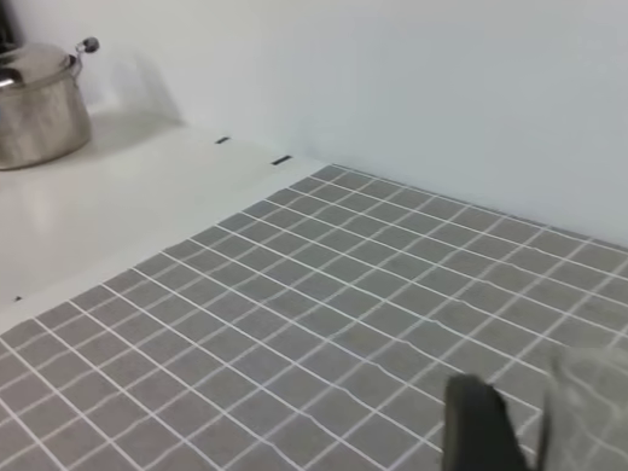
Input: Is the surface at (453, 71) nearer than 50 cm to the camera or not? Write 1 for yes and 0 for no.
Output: 0
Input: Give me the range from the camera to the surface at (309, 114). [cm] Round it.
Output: 100 cm
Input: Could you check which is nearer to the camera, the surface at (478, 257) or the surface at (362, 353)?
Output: The surface at (362, 353)
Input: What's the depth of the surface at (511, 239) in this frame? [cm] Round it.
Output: 77 cm
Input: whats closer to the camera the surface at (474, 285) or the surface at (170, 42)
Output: The surface at (474, 285)
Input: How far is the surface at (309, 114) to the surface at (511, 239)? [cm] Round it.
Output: 36 cm
